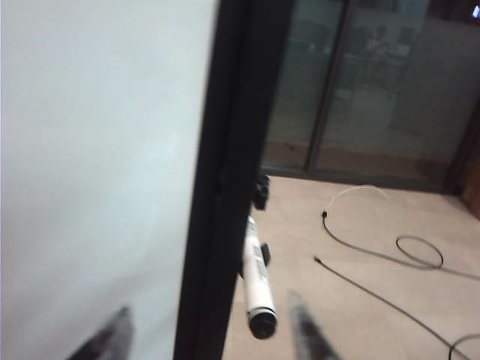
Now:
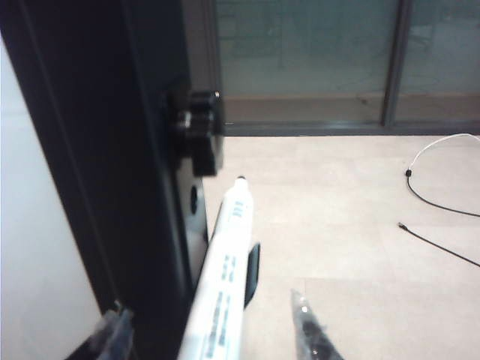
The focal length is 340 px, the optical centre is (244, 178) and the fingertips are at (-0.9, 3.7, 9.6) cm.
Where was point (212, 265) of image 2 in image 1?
[250, 249]
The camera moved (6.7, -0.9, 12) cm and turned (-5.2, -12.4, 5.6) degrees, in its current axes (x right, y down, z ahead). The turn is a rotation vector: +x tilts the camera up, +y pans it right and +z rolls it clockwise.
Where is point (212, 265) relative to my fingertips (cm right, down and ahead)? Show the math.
In image 1: (250, 249)
Lens distortion: small
Without the rotation = (250, 249) rotated by (5.2, 12.4, -5.6) degrees = (330, 214)
Disparity in x = 330 − 212 = 118 px
Pixels from centre = 330 − 244 = 86 px
Depth = (focal length × move right − pixels from centre × move ahead) ÷ disparity = (340 × 6.7 − 86 × 12) ÷ 118 = (2278 − 1032) ÷ 118 = 1246 ÷ 118 = 10.6 cm
Right of the camera = (x − centre x) × depth ÷ focal length = (212 − 244) × 10.6 ÷ 340 = -1.0 cm
Down from the camera = (y − centre y) × depth ÷ focal length = (265 − 178) × 10.6 ÷ 340 = 2.7 cm
From the fingertips = (right, down, depth) − fingertips = (-1.0, 2.7, 10.6) − (-0.9, 3.7, 9.6) = (-0.1, -1.0, 1.0) cm
If I closed now, would that point be between the fingertips? maybe
